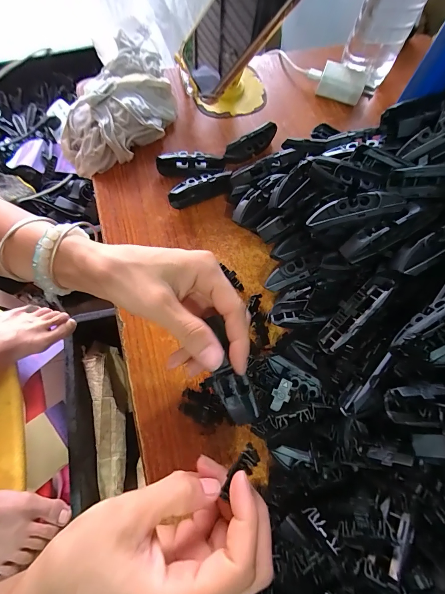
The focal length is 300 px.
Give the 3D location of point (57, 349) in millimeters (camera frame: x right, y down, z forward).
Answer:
(-303, 97, 557)

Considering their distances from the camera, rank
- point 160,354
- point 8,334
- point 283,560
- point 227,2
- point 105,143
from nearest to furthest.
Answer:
1. point 283,560
2. point 160,354
3. point 105,143
4. point 8,334
5. point 227,2

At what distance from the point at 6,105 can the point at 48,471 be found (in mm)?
913

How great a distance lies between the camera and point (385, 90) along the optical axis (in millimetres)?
399

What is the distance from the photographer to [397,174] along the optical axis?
0.230 m

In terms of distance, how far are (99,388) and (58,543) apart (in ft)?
1.347

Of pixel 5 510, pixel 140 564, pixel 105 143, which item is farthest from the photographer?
pixel 5 510

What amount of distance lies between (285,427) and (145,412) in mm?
113

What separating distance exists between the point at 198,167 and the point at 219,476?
29.1cm

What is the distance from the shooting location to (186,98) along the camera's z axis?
37.2 centimetres

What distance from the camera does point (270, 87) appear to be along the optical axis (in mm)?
389

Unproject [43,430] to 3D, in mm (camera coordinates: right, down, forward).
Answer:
(-300, 223, 507)

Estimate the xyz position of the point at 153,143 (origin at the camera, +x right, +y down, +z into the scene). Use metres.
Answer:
(-0.079, -0.176, 0.347)

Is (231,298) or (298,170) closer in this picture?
(231,298)

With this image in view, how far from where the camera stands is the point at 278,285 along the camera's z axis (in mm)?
274

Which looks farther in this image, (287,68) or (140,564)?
(287,68)

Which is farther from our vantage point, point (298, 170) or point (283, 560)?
point (298, 170)

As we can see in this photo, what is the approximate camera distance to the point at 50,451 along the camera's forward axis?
1.644 ft

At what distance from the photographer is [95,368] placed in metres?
0.559

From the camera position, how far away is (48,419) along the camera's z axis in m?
0.518

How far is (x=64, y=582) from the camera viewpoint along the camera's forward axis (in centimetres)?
14.4

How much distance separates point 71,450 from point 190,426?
0.397m
